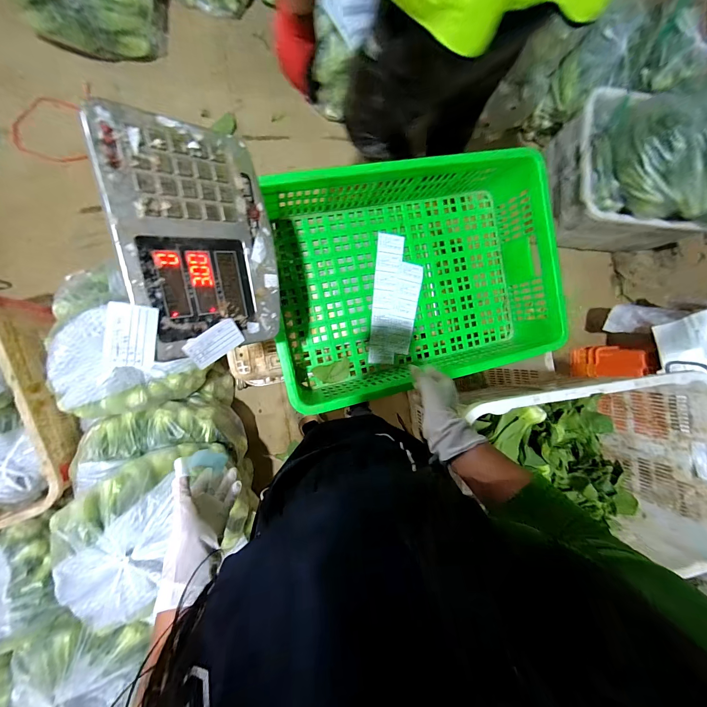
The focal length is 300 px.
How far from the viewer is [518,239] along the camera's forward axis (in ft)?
2.279

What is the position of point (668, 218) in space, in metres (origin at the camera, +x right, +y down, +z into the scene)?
(1.150, -0.494, 1.097)

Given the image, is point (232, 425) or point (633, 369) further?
point (633, 369)

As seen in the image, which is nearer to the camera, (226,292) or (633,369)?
(226,292)

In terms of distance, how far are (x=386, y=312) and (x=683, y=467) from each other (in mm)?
901

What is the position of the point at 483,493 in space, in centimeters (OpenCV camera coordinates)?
(16.6, 17.9, 38.4)

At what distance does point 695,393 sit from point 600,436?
32.5cm

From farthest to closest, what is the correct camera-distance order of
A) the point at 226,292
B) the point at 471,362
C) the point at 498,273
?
the point at 498,273 > the point at 471,362 > the point at 226,292

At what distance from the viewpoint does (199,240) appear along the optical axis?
33.4 centimetres

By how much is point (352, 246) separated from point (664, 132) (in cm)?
108.4

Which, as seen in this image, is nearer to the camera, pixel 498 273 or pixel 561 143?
pixel 498 273

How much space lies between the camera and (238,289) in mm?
368

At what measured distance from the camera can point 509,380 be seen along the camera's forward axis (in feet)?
4.177

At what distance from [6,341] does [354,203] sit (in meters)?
1.034

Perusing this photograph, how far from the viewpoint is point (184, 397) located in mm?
952

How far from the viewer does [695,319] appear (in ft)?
3.513

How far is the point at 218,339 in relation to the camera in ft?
1.138

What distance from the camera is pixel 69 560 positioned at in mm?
688

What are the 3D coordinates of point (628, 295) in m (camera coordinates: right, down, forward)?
(1.362, -0.289, 1.491)

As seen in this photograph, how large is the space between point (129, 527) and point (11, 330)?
692mm

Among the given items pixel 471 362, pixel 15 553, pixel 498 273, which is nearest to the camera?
pixel 471 362

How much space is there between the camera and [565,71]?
1.164 metres

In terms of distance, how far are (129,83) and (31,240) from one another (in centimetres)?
74.3
